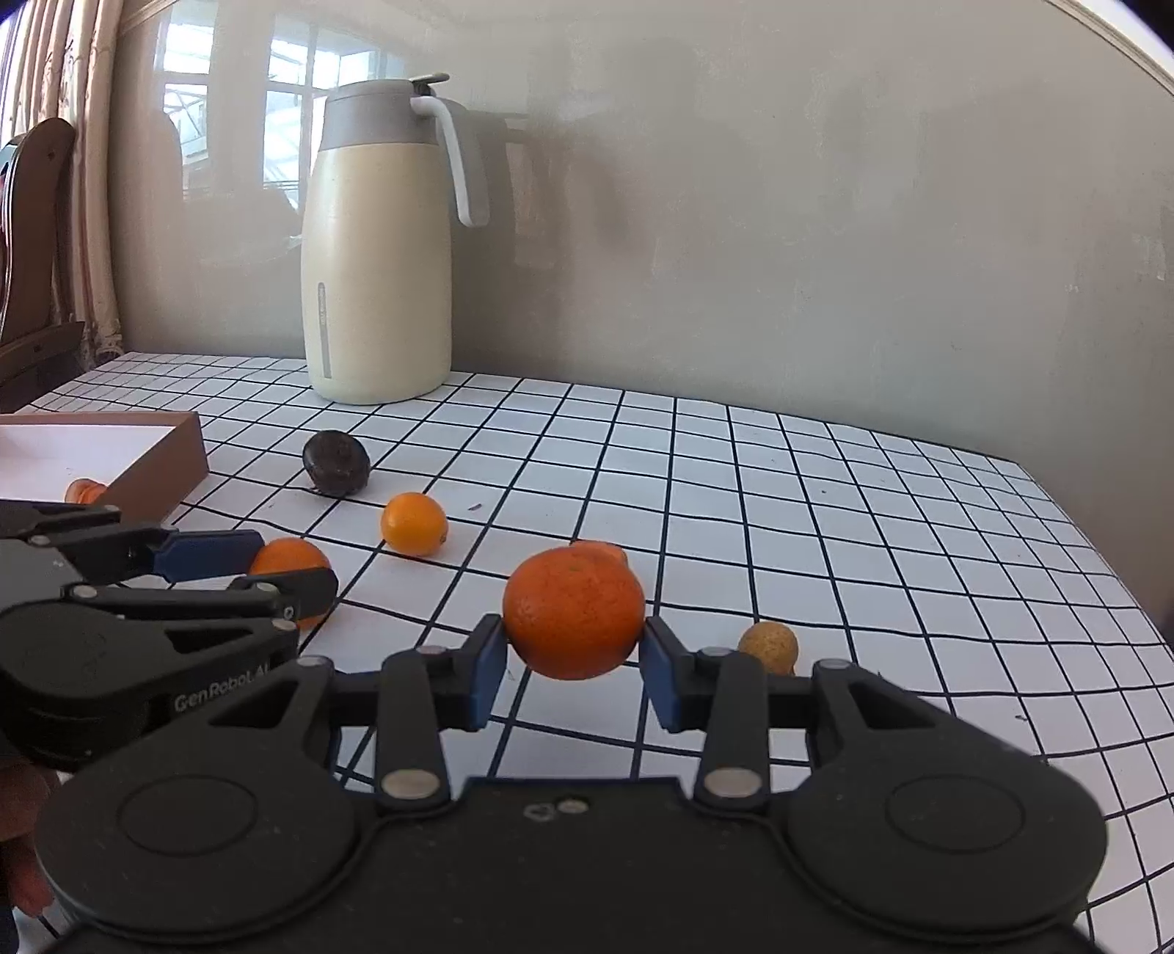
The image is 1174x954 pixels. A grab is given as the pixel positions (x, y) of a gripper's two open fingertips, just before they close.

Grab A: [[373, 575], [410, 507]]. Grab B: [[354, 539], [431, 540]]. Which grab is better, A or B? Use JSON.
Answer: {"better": "A", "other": "finger_hits_object"}

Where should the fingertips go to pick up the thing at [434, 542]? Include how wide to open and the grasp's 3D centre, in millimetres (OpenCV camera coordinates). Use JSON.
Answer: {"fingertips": [[346, 544], [486, 538]], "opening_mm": 72, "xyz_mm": [-79, 21, 267]}

